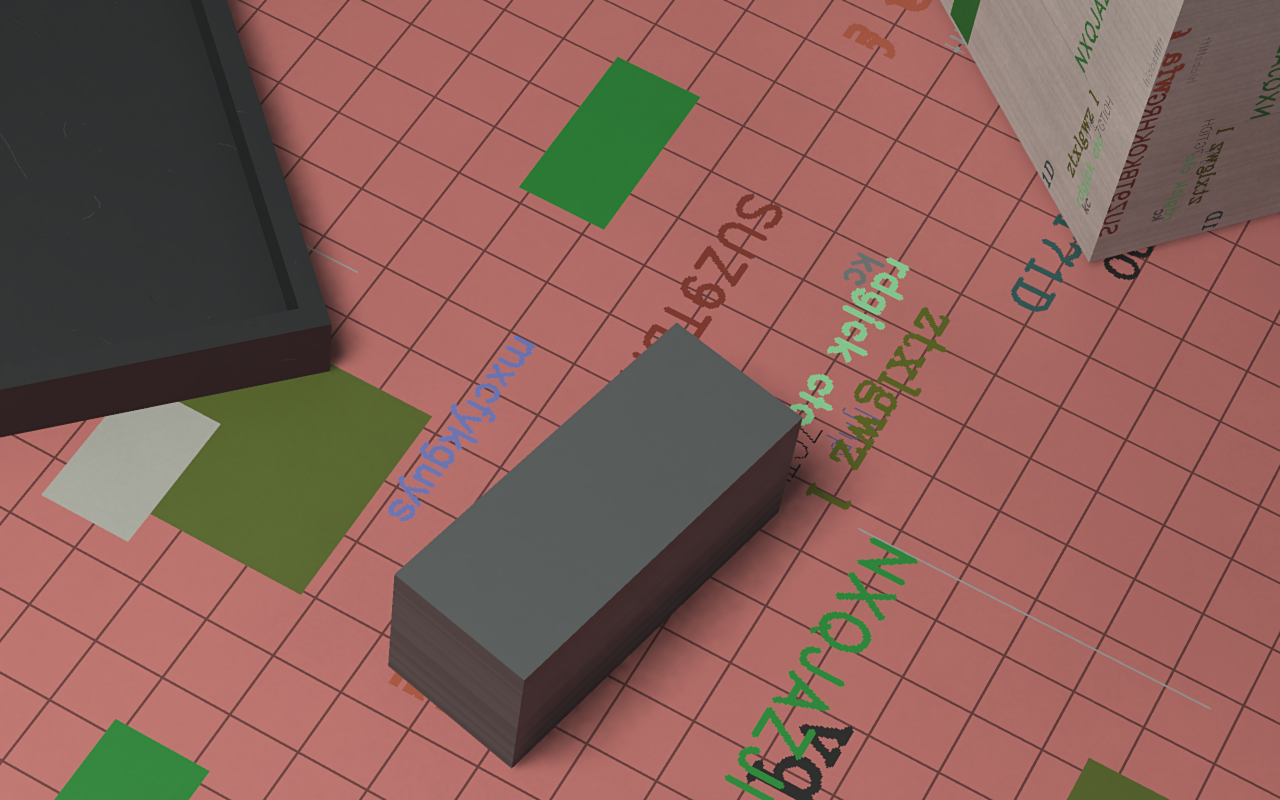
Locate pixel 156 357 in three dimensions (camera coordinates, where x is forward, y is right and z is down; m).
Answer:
(0.480, -0.074, -0.007)

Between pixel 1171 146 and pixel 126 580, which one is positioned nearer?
pixel 126 580

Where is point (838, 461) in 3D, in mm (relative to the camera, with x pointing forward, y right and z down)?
(497, 31, 10)

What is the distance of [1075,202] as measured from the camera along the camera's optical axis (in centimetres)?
52.3

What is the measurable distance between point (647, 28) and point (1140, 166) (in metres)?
0.093

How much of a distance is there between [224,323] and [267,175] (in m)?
0.030

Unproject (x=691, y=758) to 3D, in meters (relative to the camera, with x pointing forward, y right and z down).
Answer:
(0.464, 0.008, 0.053)

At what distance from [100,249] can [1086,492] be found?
16.2cm

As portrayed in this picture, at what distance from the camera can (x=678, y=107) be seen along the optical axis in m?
0.535

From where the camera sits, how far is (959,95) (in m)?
0.543

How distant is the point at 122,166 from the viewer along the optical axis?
0.512 metres

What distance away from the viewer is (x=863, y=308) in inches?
20.28

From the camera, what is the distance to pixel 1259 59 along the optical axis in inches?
19.38

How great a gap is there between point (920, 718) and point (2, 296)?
6.24 inches

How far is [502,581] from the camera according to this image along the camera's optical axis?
448 mm

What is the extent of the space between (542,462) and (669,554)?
0.023 metres

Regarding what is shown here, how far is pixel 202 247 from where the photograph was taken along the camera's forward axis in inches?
19.87

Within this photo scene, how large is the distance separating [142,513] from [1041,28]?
0.550ft

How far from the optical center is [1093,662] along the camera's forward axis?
48.1 centimetres
